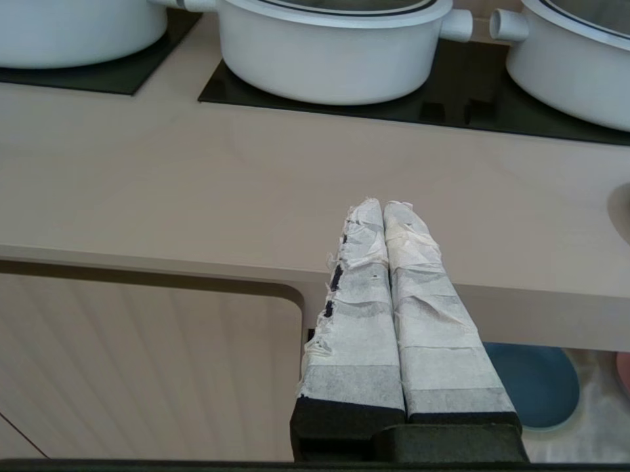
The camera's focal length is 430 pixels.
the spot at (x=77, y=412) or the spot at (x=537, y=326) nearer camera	the spot at (x=537, y=326)
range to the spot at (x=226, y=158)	18.2in
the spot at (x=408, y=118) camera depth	21.8in
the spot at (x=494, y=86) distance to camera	25.7in
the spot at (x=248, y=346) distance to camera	16.9in
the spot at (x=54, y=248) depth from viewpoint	13.9in
